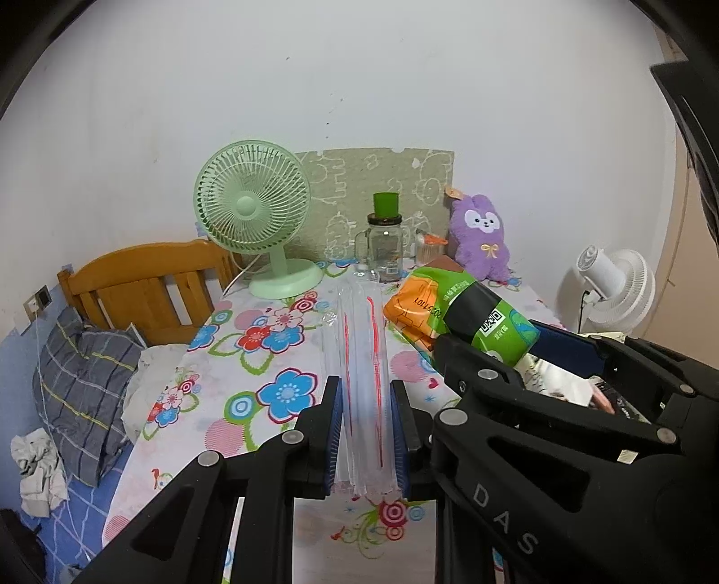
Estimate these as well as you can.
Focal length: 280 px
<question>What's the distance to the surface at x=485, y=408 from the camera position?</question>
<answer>76 mm</answer>
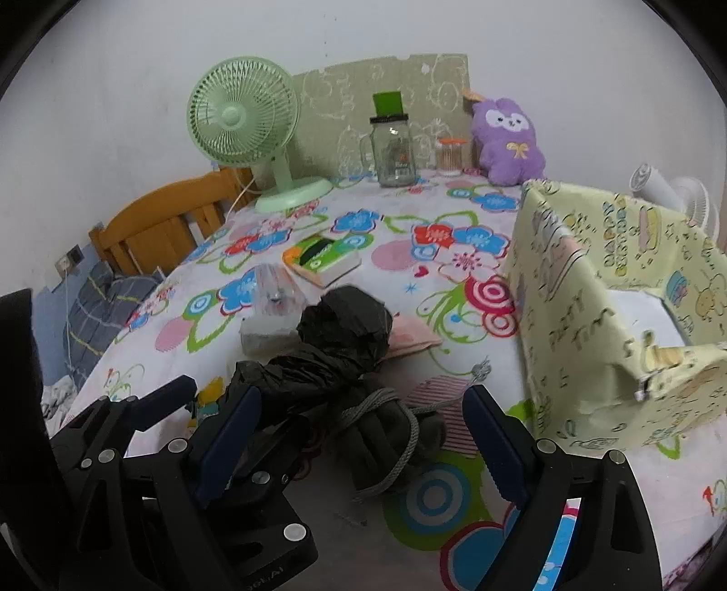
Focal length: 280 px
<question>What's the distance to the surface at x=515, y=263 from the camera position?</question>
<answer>183 mm</answer>
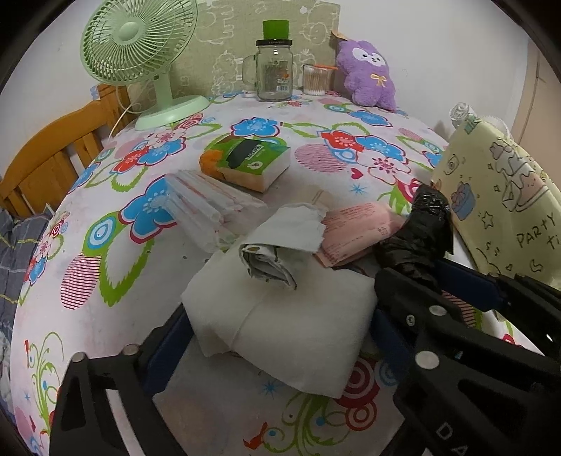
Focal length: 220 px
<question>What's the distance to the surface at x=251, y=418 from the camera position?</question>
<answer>79 mm</answer>
